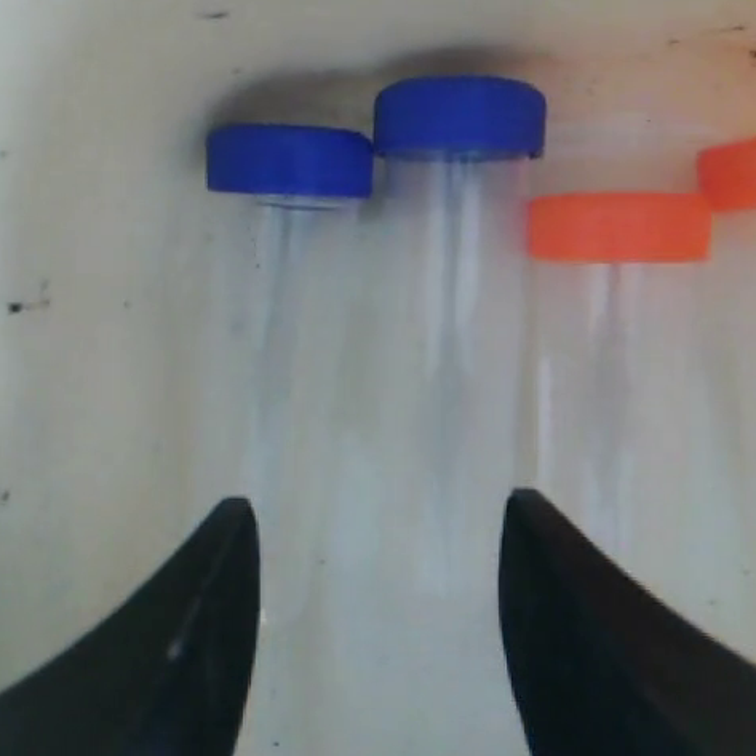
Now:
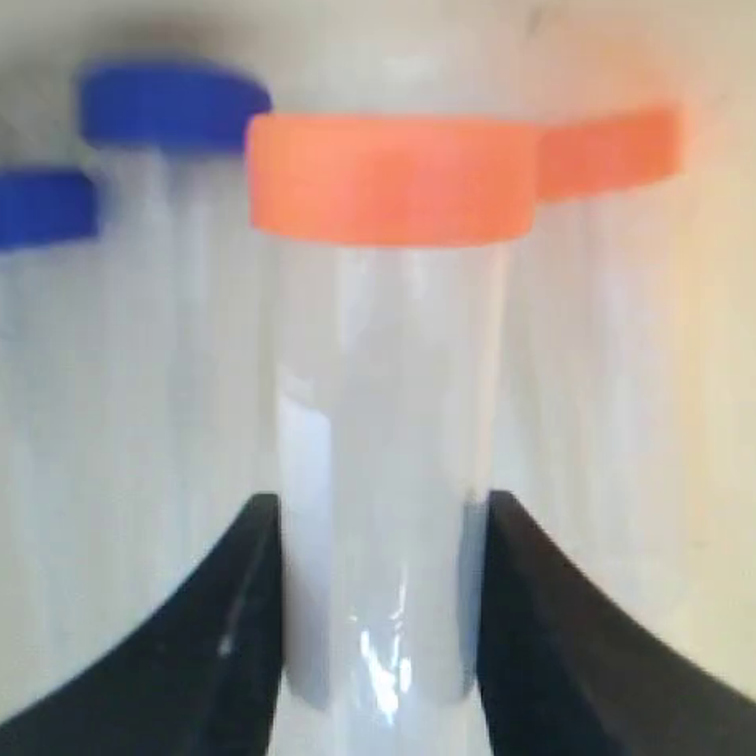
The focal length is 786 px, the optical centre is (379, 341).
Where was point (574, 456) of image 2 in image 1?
out of view
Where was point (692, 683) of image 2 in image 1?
on the gripper
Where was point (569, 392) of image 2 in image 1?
out of view
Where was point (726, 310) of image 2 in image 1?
out of view
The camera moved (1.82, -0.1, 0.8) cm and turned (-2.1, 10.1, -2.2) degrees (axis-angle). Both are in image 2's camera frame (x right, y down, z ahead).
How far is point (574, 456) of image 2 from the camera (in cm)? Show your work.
Match in image 1: out of view, so can't triangulate
Depth: about 19.0 cm
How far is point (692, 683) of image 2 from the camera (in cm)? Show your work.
Match in image 1: it moves with the camera, so can't triangulate
Depth: about 6.9 cm
